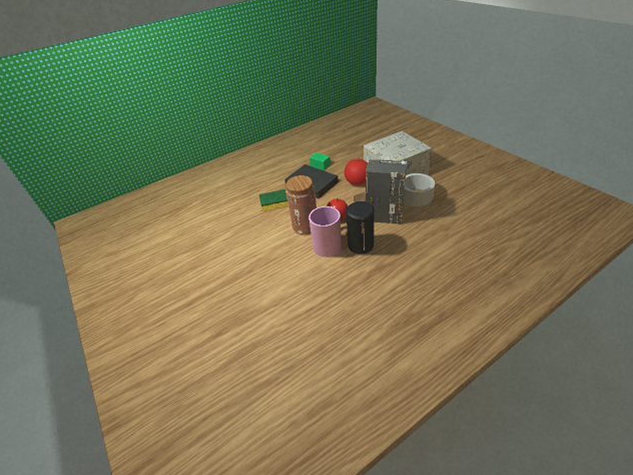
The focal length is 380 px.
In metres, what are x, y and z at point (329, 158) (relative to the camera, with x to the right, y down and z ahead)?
(0.041, -0.259, 1.237)

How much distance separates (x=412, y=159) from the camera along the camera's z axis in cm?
108.9

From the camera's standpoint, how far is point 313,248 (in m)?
0.955

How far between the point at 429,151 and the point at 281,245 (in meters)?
0.514

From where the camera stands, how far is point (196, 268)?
3.154 feet

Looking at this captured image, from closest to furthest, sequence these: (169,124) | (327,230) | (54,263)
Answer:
(327,230) < (169,124) < (54,263)

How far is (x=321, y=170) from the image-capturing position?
1196mm

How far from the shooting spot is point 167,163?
1.283m

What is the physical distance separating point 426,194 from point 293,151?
0.531 m

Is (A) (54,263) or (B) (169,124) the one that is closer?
(B) (169,124)

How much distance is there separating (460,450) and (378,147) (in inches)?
37.55

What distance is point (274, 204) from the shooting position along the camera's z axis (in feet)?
3.620

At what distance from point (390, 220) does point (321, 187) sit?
241mm

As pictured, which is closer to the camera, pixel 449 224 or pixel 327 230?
pixel 327 230

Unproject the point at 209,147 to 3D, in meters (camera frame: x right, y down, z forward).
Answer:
(-0.380, -0.319, 1.340)

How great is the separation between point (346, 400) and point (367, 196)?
505 mm

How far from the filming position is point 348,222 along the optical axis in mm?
896

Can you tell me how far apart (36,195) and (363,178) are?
966 millimetres

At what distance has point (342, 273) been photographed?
90.3cm

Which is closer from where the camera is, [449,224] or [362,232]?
[362,232]

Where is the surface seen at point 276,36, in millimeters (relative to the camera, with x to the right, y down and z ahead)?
(-133, -677, 1267)

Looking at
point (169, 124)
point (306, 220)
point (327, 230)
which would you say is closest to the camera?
point (327, 230)

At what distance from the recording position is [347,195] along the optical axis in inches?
44.46
